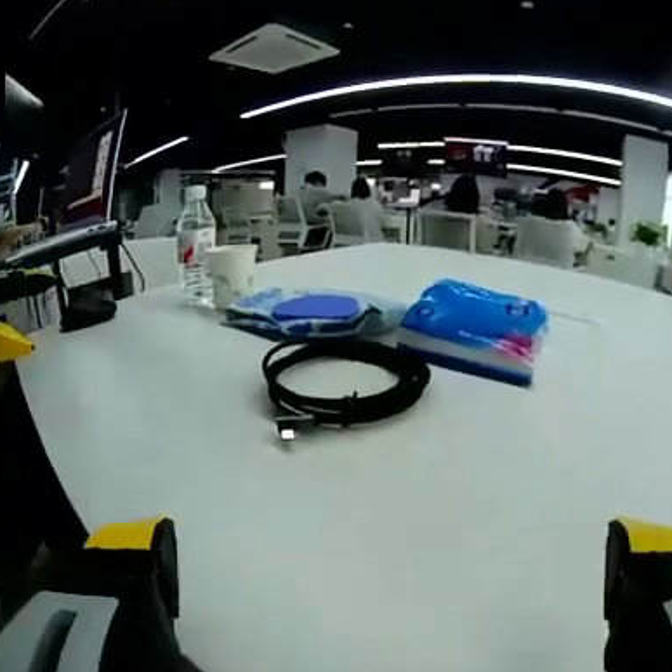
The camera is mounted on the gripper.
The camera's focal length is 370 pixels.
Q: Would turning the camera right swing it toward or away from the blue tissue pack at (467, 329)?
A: toward
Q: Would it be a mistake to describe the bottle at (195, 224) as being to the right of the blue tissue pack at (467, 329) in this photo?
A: yes
